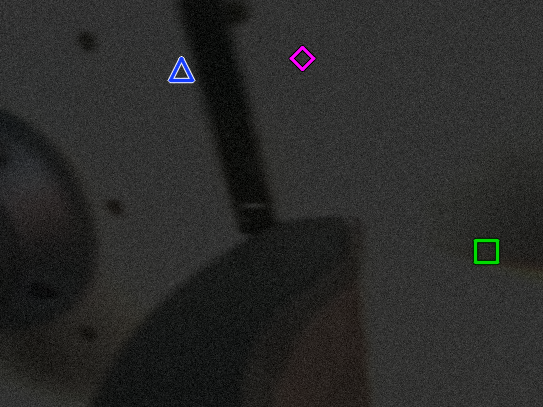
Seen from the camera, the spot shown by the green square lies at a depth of 27 centimetres.
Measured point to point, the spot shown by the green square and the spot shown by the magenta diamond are 10 centimetres apart.
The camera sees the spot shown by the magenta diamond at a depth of 27 centimetres.
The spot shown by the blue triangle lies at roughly 29 centimetres from the camera.
